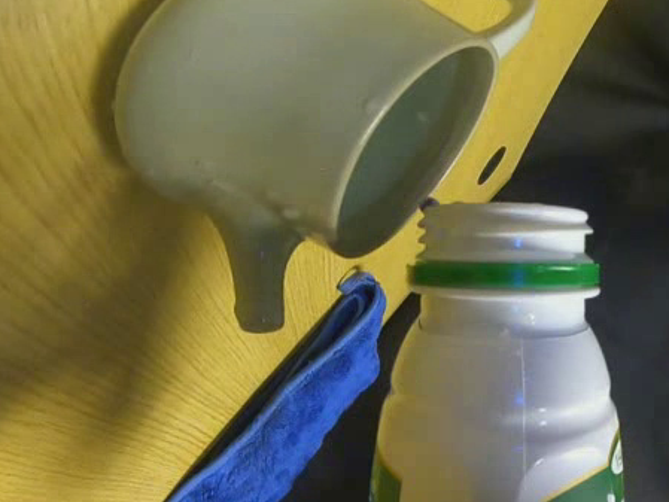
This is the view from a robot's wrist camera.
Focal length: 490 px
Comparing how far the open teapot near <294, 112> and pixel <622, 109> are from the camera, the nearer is the open teapot near <294, 112>.
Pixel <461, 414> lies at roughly 0.077 m from the camera.
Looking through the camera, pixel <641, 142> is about 0.574 m away.
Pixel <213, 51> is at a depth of 0.081 m.
